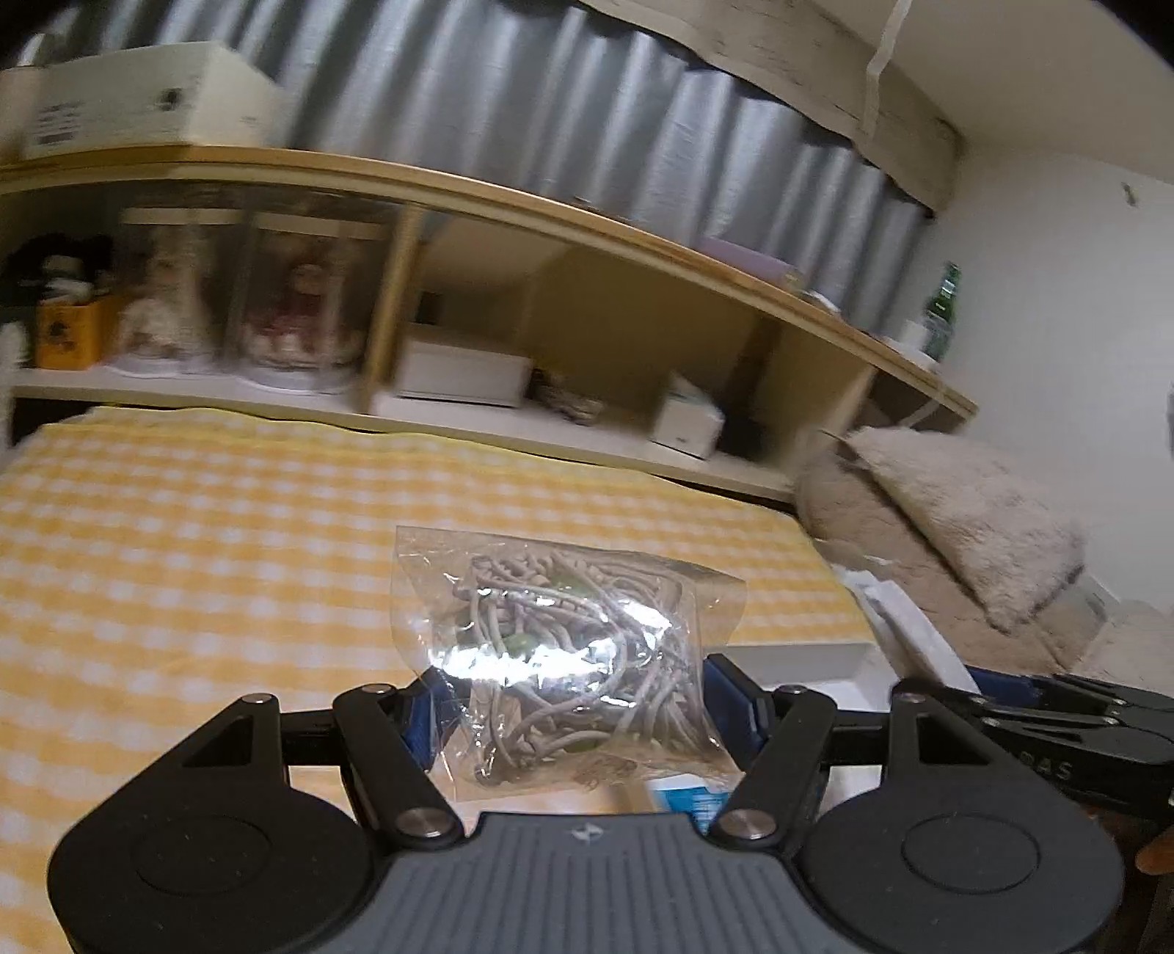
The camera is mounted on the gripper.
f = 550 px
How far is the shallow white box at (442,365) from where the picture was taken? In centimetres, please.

Roughly 65.8 centimetres.

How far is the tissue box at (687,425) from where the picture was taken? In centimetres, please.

Roughly 79.8 centimetres.

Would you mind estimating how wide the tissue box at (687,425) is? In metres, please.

Roughly 0.096 metres.

